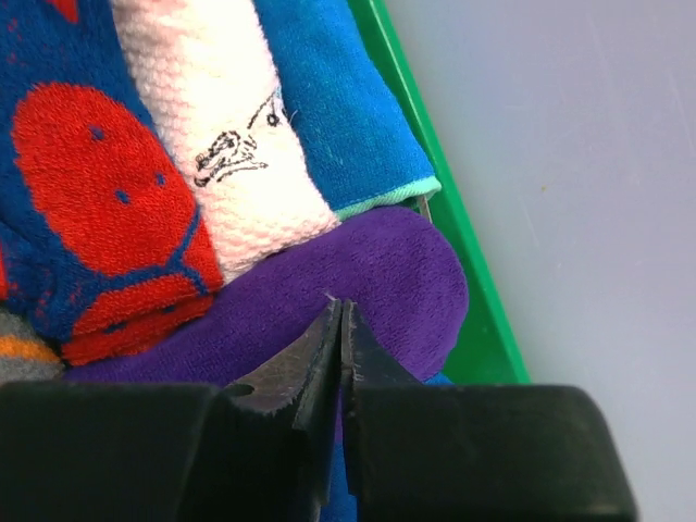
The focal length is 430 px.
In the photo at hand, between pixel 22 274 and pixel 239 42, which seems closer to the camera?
pixel 22 274

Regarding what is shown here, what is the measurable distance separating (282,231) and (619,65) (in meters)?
0.141

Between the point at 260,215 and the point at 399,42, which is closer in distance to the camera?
the point at 260,215

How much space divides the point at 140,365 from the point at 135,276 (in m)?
0.027

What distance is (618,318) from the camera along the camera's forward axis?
0.657 ft

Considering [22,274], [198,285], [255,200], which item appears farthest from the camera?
[255,200]

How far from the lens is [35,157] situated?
11.0 cm

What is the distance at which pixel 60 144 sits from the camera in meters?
0.113

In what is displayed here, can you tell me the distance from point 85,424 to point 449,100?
21.0 centimetres

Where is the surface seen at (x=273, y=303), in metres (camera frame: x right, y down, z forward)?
(-0.027, 0.015, 0.140)

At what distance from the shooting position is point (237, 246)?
0.152 meters

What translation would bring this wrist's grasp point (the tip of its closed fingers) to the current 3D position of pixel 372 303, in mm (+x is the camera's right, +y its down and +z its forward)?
(11, -3, 1)

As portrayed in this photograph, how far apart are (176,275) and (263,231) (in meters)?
0.039

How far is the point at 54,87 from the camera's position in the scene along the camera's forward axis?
0.377 feet

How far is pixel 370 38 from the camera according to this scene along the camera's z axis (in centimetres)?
20.1

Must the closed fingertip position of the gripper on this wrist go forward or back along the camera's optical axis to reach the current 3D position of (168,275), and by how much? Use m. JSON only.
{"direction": "back", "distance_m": 0.026}

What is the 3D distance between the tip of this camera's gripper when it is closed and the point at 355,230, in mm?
35

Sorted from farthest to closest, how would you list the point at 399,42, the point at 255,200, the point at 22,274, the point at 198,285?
the point at 399,42 → the point at 255,200 → the point at 198,285 → the point at 22,274

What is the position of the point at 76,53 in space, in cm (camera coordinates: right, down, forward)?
(-8.0, -5.9, 12.1)

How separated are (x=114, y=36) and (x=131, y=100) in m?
0.022

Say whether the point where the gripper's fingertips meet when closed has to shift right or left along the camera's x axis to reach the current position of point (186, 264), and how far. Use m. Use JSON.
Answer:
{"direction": "left", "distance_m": 0.046}

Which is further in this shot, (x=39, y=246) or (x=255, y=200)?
(x=255, y=200)

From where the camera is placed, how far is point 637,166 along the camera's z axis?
0.169m

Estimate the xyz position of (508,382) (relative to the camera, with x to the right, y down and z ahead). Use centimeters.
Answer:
(8.4, 6.8, 23.4)

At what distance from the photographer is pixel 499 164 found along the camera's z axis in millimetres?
207

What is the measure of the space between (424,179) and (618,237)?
0.289ft

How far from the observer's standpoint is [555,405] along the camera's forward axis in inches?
1.30
